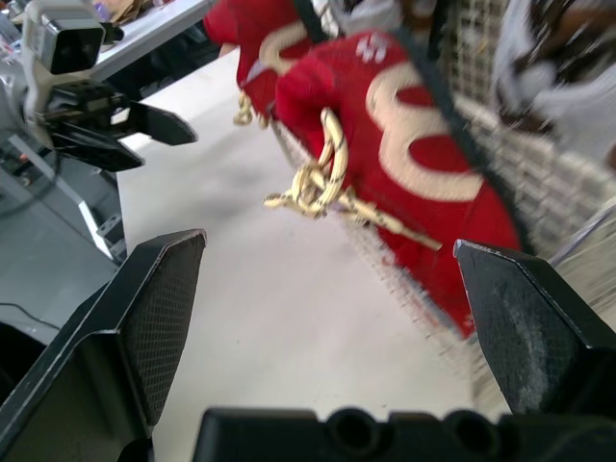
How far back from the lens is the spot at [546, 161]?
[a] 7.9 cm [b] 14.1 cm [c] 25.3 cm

b

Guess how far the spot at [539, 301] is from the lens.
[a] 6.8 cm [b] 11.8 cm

a

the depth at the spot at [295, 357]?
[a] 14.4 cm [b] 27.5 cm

b

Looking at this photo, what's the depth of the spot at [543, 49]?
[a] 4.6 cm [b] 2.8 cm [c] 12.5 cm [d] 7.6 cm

c

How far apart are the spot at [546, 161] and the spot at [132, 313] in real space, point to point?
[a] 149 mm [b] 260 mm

a

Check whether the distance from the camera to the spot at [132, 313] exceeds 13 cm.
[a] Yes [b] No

b

